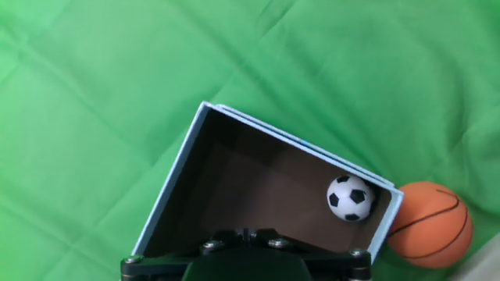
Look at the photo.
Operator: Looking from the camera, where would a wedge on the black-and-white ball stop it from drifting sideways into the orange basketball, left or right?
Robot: right
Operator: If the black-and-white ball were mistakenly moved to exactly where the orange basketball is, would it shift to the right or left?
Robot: right
